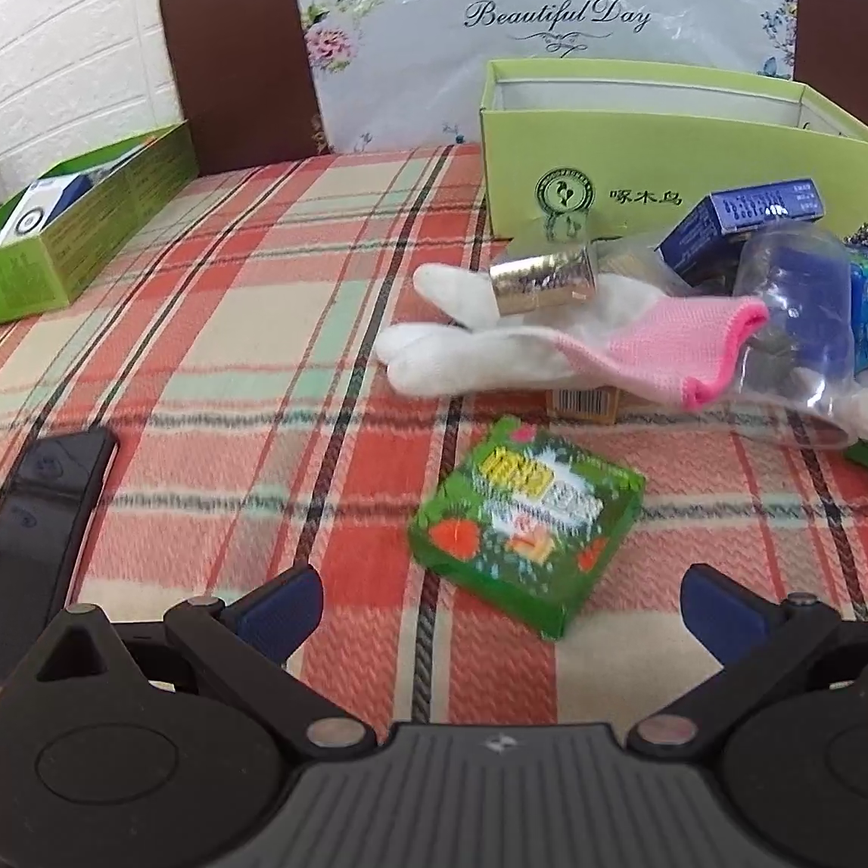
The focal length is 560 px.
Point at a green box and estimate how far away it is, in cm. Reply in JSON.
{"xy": [531, 518], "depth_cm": 18.0}
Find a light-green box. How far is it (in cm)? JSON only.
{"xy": [615, 139], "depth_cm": 28.7}
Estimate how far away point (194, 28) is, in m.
0.407
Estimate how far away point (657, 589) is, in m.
0.178
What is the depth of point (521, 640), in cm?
17.0
